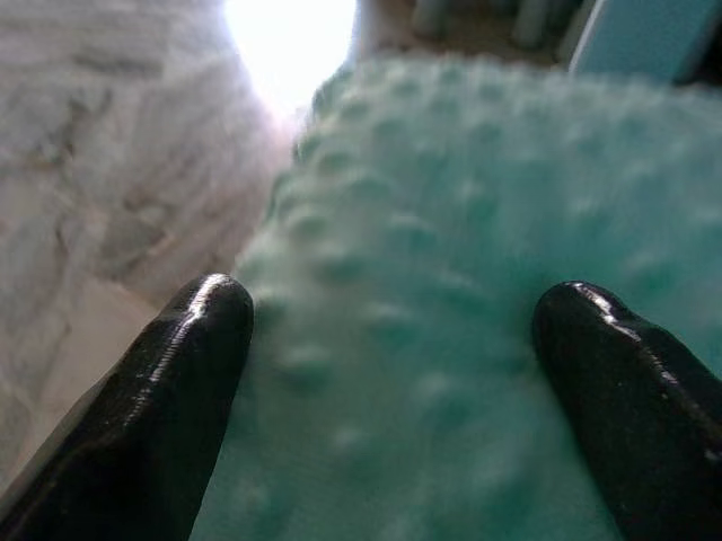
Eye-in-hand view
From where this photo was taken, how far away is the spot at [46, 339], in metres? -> About 0.504 m.
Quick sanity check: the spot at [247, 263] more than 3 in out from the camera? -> Yes.
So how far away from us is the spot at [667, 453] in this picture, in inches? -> About 2.5 in.
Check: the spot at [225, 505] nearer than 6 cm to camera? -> No.
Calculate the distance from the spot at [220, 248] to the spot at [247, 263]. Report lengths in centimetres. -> About 52.8 cm.
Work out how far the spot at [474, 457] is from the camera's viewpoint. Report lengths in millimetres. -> About 82 mm.
